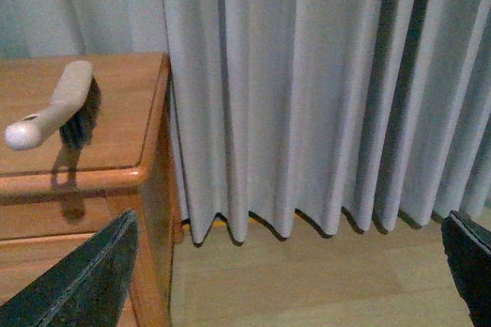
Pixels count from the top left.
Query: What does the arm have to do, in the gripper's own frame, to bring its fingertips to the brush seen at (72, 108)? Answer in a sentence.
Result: It's 20.6 centimeters left, 10.0 centimeters down and 28.4 centimeters forward in the gripper's frame.
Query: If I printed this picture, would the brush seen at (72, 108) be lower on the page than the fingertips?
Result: No.
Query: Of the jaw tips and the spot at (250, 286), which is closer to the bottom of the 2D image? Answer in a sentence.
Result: The spot at (250, 286) is closer to the bottom edge than the jaw tips.
